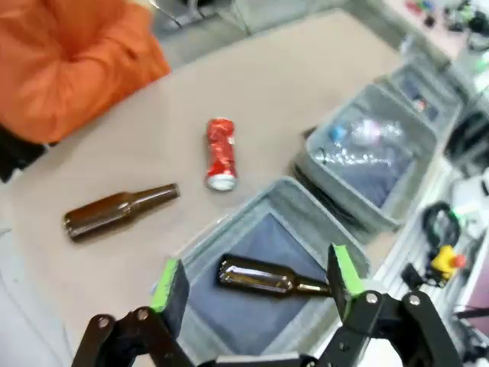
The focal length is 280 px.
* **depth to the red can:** 47 centimetres
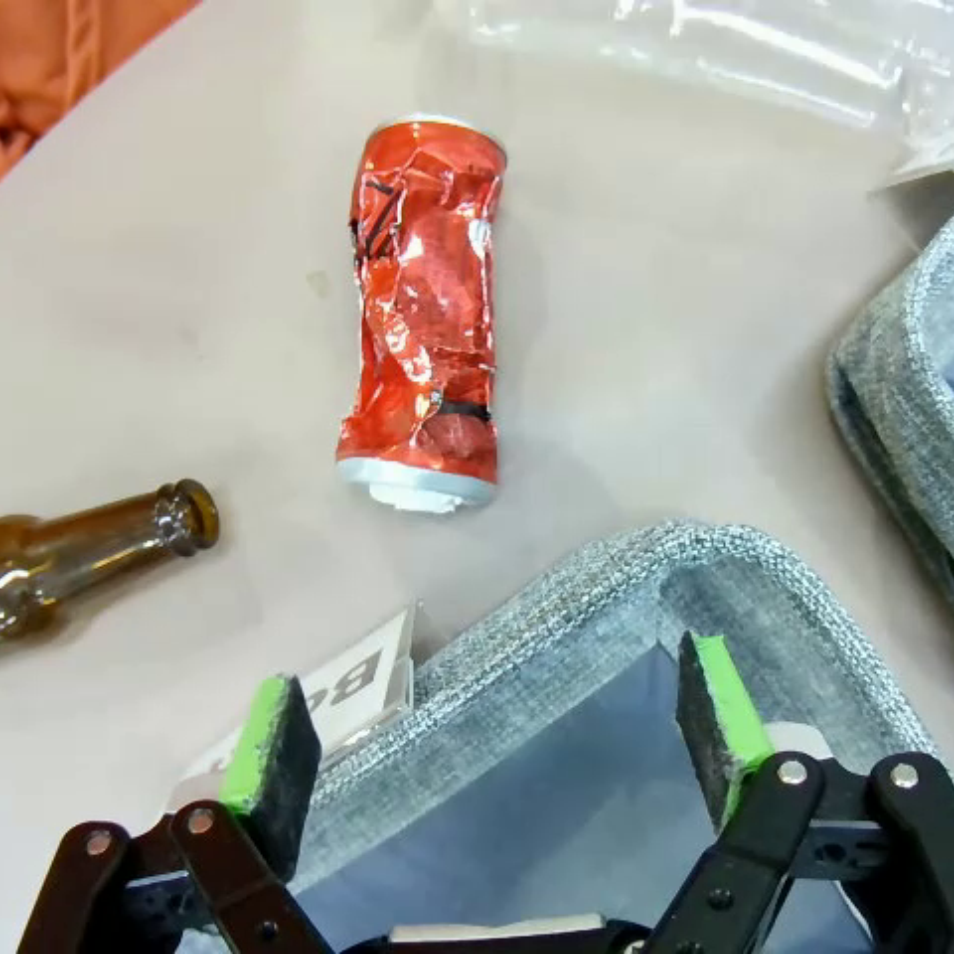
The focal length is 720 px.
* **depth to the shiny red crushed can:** 22 centimetres
